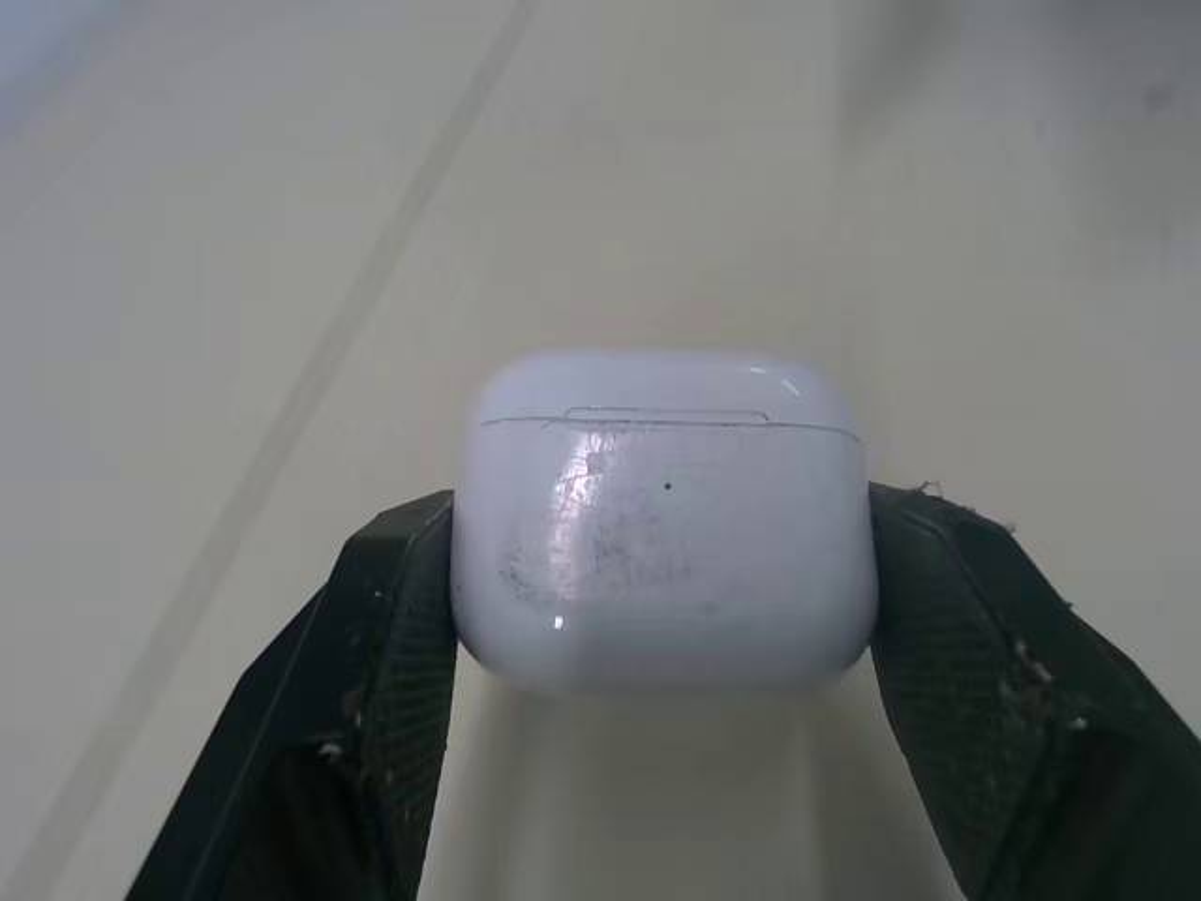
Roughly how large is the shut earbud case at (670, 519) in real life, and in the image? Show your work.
Real size: about 4.8 cm
Opposite edges: (453, 523), (870, 516)
Size in the image = sqrt((870 - 453)^2 + (523 - 516)^2) = 417 px
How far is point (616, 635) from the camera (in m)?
0.077
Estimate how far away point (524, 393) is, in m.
0.088
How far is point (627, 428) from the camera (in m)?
0.083
